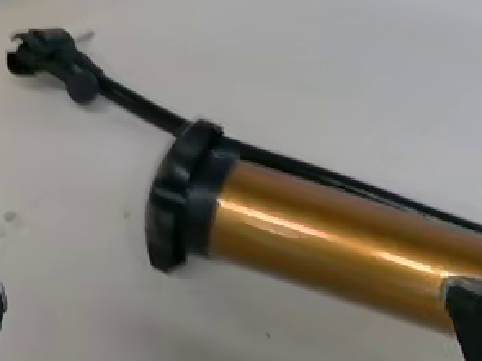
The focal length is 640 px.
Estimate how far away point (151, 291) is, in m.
0.199
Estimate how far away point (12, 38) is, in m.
0.290
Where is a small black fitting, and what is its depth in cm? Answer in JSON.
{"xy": [191, 173], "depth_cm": 18.5}
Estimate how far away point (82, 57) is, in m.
0.254
